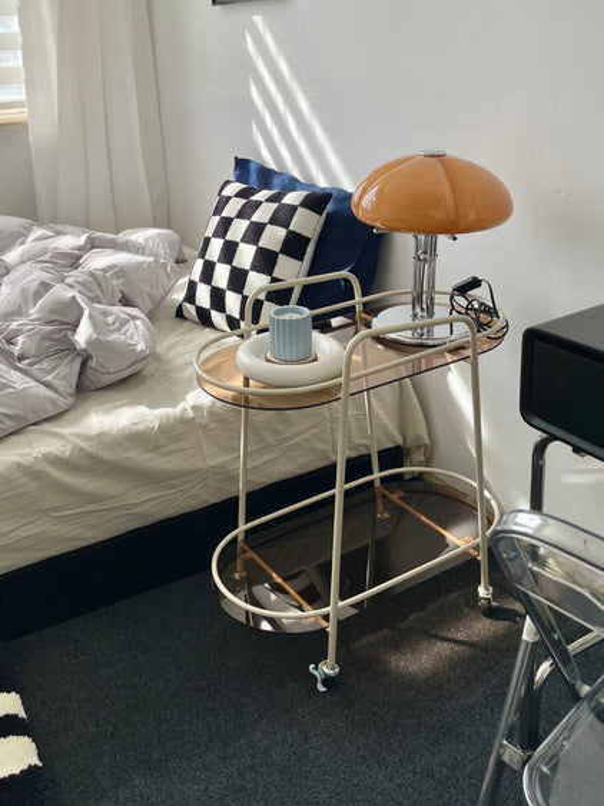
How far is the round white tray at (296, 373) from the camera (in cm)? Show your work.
Opposite edges: (236, 361), (343, 358)
Actual size: about 19.6 cm
Size in pixels = sqrt((343 - 236)^2 + (361 - 358)^2) = 107 px
Focal length: about 810 px
Distance = focal length * actual size / size in pixels = 810 * 19.6 / 107 = 148.4 cm
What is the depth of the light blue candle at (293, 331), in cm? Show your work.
Opposite edges: (290, 305), (290, 364)
Actual size: about 10.9 cm
Size in pixels = 364 - 305 = 59 px
Distance = focal length * actual size / size in pixels = 810 * 10.9 / 59 = 149.6 cm
